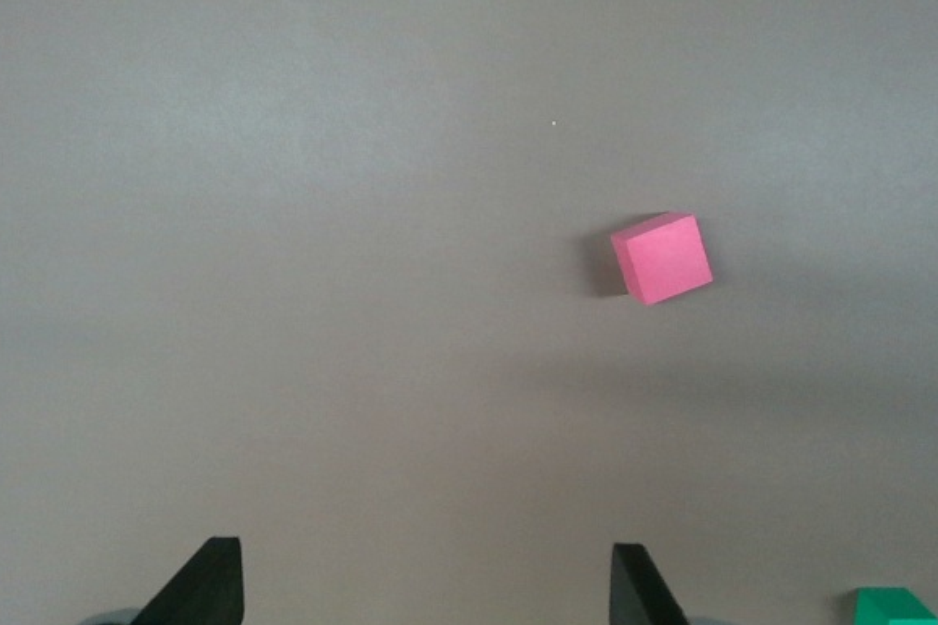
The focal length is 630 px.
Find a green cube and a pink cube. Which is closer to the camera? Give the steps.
Green cube: at (895, 624), depth ≈ 61.1 cm
Pink cube: at (661, 253), depth ≈ 52.0 cm
Comparison: 52.0 < 61.1
Closer to the camera: pink cube
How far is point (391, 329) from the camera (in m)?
0.60
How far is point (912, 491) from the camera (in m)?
0.63
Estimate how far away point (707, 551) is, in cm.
64.9
